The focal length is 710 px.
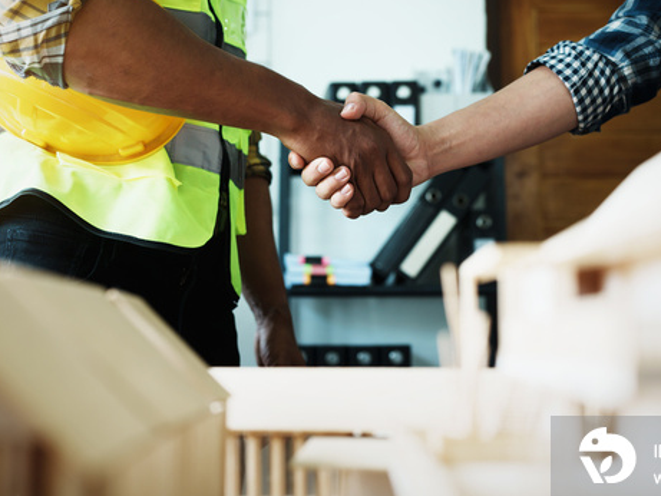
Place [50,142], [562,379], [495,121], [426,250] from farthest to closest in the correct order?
[426,250]
[495,121]
[50,142]
[562,379]

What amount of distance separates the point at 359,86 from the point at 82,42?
1874 mm

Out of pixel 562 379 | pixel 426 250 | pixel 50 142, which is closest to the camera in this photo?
pixel 562 379

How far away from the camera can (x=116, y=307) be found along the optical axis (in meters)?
0.24

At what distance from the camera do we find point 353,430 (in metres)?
0.35

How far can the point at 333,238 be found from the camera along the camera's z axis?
2680mm

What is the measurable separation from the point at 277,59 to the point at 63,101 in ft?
6.73

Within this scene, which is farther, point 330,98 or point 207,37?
point 330,98

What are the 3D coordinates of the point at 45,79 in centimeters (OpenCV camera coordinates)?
(-30, -18, 74)

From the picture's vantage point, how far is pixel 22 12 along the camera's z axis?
2.31 ft

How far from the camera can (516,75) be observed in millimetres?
2830

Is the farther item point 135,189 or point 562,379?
point 135,189

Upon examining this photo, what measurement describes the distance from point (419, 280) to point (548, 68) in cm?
139

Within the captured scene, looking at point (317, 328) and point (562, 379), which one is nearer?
point (562, 379)

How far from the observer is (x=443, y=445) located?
27 cm

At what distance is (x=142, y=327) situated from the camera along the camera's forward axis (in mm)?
251

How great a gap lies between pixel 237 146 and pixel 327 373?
0.70m

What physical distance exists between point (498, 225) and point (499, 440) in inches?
90.7

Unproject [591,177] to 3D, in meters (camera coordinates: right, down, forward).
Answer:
(1.02, -0.28, 2.78)

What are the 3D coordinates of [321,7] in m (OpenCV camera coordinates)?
(-0.03, -0.95, 2.79)

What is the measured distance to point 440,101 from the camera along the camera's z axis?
2514mm

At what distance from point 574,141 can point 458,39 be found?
607 mm

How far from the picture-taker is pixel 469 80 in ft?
8.41
